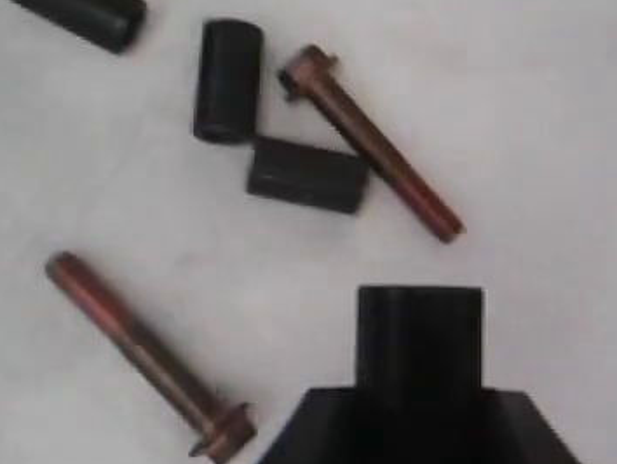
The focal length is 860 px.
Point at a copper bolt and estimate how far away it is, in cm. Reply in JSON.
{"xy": [309, 79], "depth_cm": 23.3}
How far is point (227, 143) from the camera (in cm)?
23.3
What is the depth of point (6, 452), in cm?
21.8
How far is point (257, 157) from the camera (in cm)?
22.8
